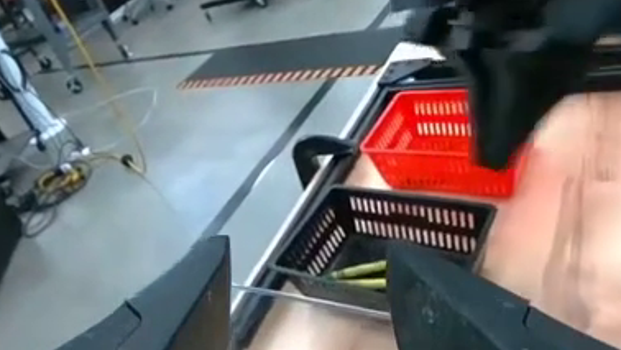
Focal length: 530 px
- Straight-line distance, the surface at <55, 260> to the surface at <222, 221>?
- Looks like 80.0 centimeters.
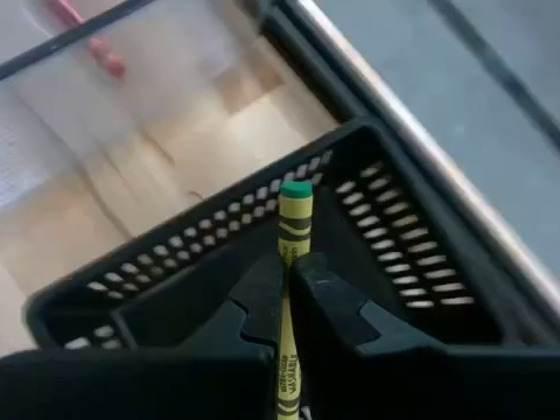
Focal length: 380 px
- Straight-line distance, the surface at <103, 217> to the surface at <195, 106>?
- Looks like 7.8 centimeters.
